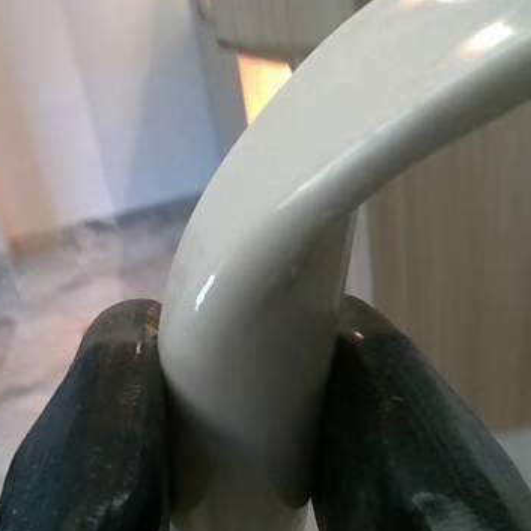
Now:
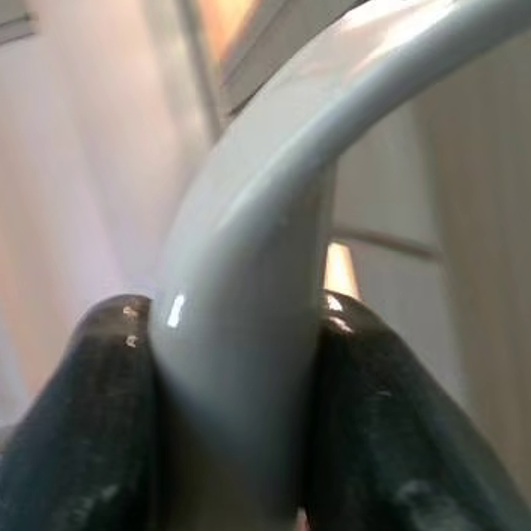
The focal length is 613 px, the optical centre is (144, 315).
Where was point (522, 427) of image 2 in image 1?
[403, 206]
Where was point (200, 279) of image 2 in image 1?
moved
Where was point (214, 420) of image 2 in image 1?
on the gripper
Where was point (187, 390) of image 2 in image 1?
moved
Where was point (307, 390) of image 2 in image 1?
on the gripper
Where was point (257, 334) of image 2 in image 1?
moved
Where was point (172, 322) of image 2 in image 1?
moved
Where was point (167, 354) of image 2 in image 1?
moved
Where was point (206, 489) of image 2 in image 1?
on the gripper
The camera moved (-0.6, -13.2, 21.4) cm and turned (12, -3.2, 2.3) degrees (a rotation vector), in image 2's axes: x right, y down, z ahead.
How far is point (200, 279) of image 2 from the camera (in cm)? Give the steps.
Match in image 1: it moved, so can't triangulate
Depth ≈ 6.5 cm
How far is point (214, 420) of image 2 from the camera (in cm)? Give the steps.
Match in image 1: it moves with the camera, so can't triangulate
Depth ≈ 7.1 cm
